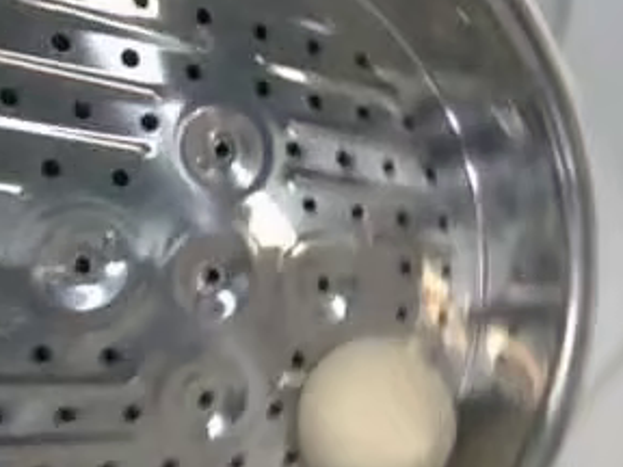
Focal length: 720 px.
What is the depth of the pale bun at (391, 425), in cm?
31.0
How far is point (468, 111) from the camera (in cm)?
33.7
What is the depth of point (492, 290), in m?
0.361
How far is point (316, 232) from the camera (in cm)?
32.0
